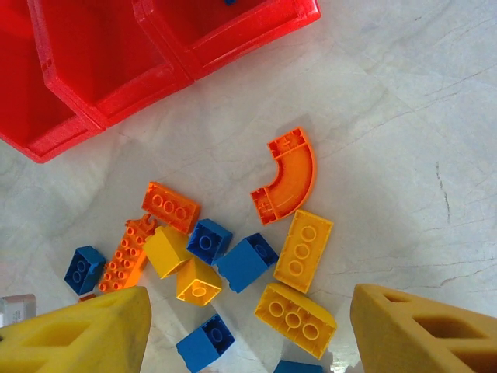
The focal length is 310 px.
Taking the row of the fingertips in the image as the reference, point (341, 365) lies below it.
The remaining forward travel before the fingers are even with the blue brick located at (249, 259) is 13.5 cm.
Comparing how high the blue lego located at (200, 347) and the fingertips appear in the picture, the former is lower.
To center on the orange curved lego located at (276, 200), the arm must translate right.
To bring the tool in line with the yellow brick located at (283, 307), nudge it right.
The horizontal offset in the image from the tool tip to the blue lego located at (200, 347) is 4.2 cm to the left.
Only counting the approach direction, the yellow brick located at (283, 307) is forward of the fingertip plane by 11.6 cm.
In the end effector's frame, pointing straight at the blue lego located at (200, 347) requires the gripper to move down.
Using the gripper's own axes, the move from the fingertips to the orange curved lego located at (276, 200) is 2.5 cm to the right, 5.4 cm down and 16.5 cm forward.
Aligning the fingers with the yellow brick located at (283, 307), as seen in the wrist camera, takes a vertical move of 13.0 cm down.
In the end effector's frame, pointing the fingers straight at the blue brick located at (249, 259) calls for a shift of 0.2 cm to the right and 9.5 cm down.
